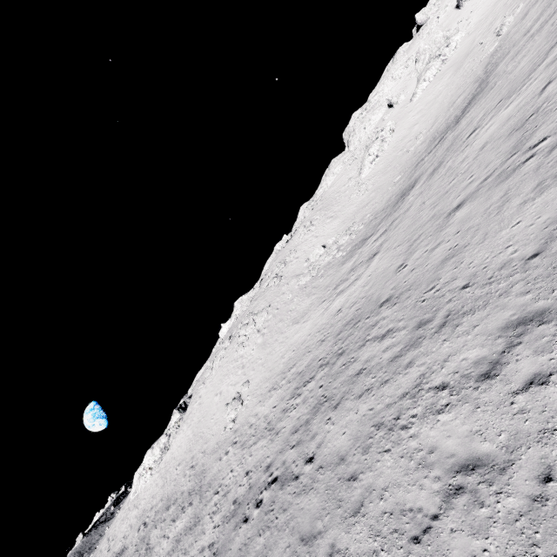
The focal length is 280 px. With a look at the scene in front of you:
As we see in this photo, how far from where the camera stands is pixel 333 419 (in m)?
12.2

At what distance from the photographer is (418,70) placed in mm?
51656

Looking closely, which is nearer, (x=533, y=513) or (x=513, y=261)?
(x=533, y=513)

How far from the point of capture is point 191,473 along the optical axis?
27203 mm

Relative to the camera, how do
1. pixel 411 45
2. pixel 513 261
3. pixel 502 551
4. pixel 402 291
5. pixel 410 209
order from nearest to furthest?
pixel 502 551 < pixel 513 261 < pixel 402 291 < pixel 410 209 < pixel 411 45

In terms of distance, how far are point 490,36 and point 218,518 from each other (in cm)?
5863

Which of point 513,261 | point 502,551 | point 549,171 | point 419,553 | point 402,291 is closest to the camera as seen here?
point 502,551

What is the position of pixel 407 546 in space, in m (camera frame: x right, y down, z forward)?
(2.84, 5.87, 6.11)

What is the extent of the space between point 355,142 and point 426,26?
24.9 meters

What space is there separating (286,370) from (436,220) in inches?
642

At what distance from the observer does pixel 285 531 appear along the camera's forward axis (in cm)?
1004

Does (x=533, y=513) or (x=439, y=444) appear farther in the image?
(x=439, y=444)

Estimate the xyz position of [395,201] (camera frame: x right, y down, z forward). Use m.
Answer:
(12.22, -8.04, 29.06)

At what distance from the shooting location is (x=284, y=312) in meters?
34.2

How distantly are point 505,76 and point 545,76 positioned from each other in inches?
348

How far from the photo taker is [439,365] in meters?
8.93

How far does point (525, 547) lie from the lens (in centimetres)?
458

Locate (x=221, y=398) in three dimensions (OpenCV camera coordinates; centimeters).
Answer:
(-695, 1458, 3394)

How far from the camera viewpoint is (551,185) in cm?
1023

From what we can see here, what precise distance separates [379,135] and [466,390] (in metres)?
50.4

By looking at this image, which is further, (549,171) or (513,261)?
(549,171)

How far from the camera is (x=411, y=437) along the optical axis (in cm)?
797

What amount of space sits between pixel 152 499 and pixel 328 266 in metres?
33.7
